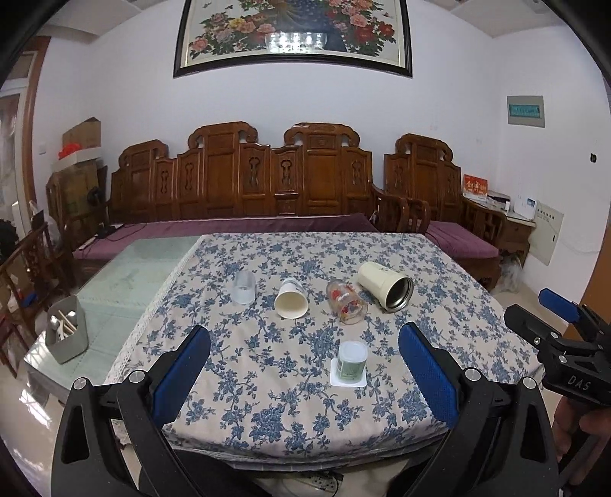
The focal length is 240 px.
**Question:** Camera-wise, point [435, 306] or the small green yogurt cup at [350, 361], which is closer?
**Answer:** small green yogurt cup at [350, 361]

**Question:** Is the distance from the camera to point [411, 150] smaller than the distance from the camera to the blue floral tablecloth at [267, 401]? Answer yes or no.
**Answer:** No

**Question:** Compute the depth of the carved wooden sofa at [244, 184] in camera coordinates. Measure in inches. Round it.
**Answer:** 60

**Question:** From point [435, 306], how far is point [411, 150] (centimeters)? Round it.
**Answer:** 141

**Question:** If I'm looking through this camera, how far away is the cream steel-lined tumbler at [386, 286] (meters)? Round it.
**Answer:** 0.50

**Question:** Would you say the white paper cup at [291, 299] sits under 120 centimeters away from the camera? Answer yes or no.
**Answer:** Yes

